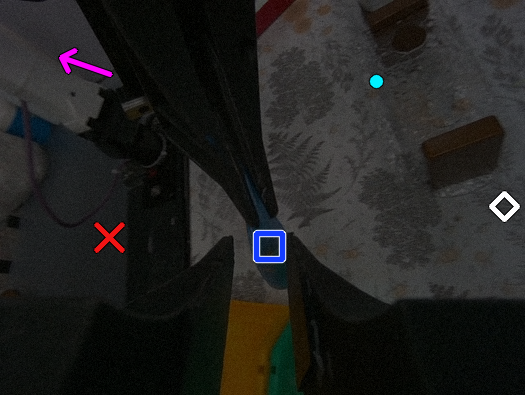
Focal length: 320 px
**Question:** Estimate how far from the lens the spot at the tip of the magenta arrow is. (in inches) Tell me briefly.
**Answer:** Somewhere near 28.6 inches.

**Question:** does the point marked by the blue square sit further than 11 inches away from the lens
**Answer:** No.

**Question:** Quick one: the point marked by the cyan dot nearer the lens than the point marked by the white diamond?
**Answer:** No.

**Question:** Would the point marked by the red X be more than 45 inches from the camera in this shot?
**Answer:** No.

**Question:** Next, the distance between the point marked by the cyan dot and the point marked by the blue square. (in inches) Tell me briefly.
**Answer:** Somewhere around 13.3 inches.

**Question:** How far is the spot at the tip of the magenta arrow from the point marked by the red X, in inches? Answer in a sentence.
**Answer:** They're about 17.9 inches apart.

